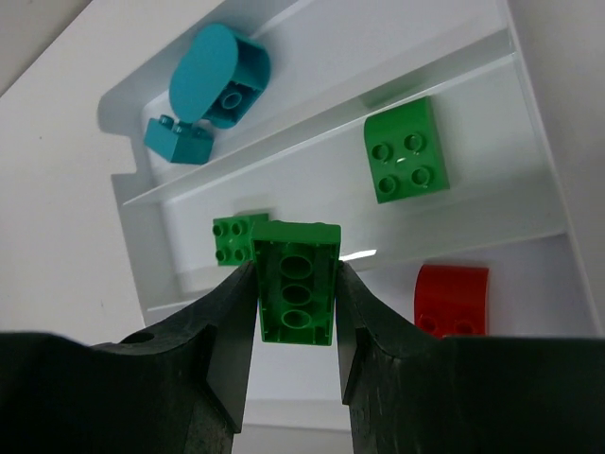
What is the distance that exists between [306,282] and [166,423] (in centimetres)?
8.3

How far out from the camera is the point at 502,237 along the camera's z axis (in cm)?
17.3

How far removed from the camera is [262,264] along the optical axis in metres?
0.138

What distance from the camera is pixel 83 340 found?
0.387 metres

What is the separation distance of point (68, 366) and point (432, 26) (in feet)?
0.655

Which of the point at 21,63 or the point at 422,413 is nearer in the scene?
the point at 422,413

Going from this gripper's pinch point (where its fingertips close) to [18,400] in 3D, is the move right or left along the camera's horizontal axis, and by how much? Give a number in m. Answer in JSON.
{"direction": "left", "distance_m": 0.020}

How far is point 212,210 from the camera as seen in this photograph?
26.9cm

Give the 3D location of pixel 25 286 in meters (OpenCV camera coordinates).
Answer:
(-0.346, 0.075, 0.446)

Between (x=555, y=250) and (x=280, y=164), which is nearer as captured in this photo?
(x=555, y=250)

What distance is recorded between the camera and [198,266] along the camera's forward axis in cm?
28.2

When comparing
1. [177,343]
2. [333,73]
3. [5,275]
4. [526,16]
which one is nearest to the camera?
[177,343]

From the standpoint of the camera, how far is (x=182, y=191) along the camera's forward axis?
0.278 meters

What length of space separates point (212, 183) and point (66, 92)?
0.703 feet

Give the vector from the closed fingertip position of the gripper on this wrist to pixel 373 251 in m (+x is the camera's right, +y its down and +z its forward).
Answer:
(0.041, -0.004, 0.057)

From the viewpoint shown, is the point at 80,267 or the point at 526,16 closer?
the point at 526,16

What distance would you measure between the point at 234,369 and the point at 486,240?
0.433 ft

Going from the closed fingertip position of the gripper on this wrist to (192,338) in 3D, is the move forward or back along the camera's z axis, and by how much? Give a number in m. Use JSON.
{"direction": "back", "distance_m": 0.075}

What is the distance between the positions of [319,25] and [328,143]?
0.222ft

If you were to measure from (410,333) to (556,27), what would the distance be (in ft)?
0.513

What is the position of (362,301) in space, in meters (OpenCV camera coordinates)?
(0.014, 0.021, 0.102)

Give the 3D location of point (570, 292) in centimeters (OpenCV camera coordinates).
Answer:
(11.4, 3.0, 16.1)

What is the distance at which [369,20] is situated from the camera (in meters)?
0.197

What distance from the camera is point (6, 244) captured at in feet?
1.522

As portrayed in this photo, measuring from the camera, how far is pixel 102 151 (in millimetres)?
336

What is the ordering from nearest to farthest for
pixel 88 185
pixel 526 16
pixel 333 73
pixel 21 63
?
pixel 526 16 → pixel 333 73 → pixel 88 185 → pixel 21 63

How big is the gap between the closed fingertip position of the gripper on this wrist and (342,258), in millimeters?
72
